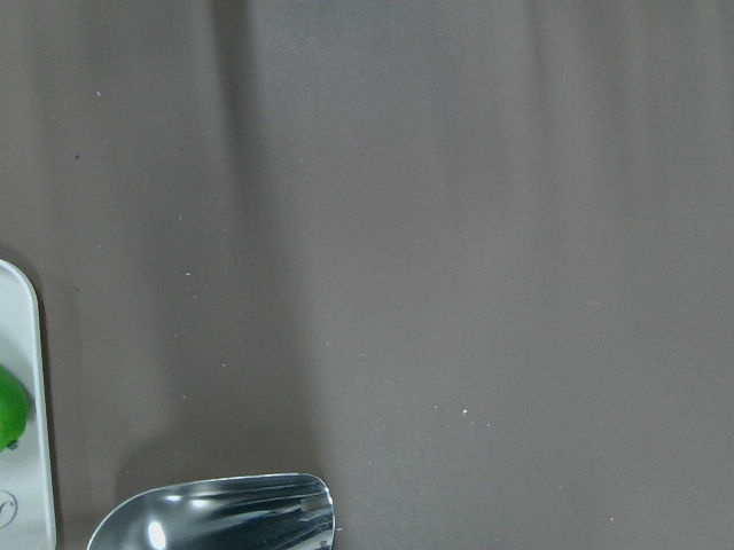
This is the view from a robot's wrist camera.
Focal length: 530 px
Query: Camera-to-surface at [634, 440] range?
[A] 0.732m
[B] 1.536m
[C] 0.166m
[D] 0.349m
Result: D
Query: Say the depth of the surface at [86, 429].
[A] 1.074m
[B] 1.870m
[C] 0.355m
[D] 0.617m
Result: C
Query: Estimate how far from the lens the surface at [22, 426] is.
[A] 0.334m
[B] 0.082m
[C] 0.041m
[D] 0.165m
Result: A
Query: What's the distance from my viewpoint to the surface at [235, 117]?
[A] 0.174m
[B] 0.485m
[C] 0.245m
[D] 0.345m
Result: D
